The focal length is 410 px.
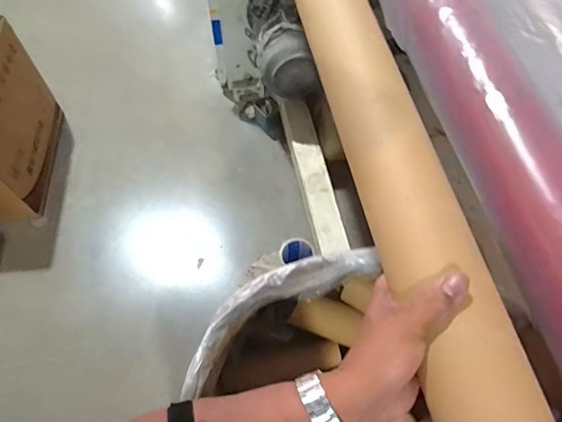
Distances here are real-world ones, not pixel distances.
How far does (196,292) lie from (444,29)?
3.930ft

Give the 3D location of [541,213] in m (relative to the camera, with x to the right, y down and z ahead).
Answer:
(0.240, 0.004, 0.384)

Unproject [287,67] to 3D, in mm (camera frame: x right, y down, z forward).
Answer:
(20, -476, 1419)

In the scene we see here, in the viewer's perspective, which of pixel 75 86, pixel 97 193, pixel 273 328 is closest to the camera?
pixel 273 328

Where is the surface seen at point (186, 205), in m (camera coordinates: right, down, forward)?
(-0.382, -0.018, 1.626)

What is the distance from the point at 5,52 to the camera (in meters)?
1.416

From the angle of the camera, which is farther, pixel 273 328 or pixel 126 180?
pixel 126 180

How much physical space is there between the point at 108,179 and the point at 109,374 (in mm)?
735

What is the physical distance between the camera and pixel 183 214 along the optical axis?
1.605 m

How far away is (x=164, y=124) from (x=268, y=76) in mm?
927

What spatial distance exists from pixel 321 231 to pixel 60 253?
958 millimetres

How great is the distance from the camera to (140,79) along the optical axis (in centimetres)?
210.0

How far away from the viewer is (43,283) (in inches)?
55.68

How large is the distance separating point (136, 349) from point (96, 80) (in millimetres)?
1259

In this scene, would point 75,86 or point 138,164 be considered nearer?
point 138,164

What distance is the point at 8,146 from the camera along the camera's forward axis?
142.4 cm

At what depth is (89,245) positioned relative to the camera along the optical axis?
1.486 metres

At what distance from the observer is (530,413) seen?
0.925 ft

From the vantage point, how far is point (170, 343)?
1409mm

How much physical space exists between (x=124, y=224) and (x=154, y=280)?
0.830 feet

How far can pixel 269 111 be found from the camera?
69.29 inches

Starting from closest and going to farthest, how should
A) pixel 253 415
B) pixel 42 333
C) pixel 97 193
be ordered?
pixel 253 415, pixel 42 333, pixel 97 193

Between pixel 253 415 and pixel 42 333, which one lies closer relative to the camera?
pixel 253 415
